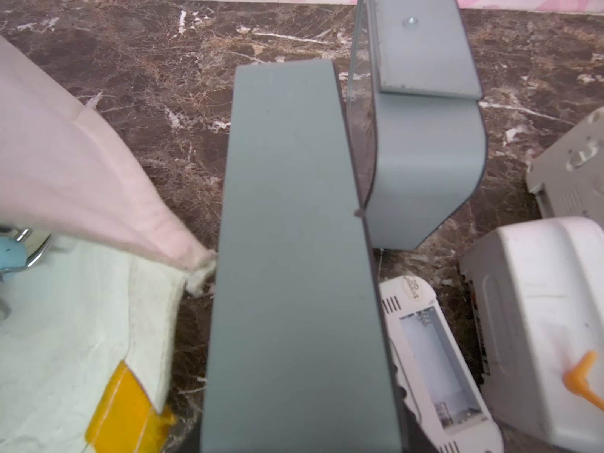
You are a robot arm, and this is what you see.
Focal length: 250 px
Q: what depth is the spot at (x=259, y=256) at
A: 0.069m
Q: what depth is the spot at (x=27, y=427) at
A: 0.128m
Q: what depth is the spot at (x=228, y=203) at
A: 0.077m
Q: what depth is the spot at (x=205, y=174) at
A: 0.211m
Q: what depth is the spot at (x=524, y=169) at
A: 0.208m
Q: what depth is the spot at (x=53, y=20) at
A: 0.292m
